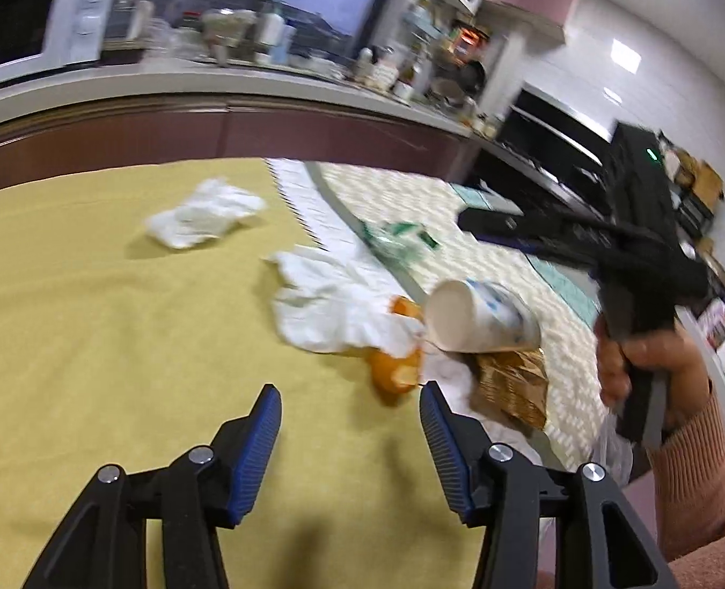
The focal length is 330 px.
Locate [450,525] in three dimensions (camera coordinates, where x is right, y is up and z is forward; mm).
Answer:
(46, -116, 133)

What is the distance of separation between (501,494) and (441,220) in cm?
41.0

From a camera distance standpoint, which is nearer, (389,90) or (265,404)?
(265,404)

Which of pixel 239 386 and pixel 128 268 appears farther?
pixel 128 268

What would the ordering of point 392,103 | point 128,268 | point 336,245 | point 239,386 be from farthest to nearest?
point 392,103
point 336,245
point 128,268
point 239,386

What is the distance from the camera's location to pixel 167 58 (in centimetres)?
60.2

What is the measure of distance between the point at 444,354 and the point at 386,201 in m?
0.241

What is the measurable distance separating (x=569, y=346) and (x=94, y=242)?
0.470 metres

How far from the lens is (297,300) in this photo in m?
0.201

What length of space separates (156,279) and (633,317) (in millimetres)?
297

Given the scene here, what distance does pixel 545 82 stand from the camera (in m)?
1.571

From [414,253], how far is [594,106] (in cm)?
214.5

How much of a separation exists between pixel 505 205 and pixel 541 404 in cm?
55.8

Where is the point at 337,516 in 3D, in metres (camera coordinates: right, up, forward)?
(-0.010, -0.097, 0.121)

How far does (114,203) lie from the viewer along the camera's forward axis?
21.8cm

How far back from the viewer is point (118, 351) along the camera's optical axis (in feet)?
0.443

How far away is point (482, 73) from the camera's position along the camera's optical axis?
1.753 metres

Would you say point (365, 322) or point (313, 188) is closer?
point (365, 322)

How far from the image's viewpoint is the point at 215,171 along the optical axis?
0.310m

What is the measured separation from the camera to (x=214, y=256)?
0.219 m

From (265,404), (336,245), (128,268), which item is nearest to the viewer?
(265,404)

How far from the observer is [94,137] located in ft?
1.209

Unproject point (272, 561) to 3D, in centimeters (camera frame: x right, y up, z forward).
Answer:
(-3.4, -10.6, 9.5)
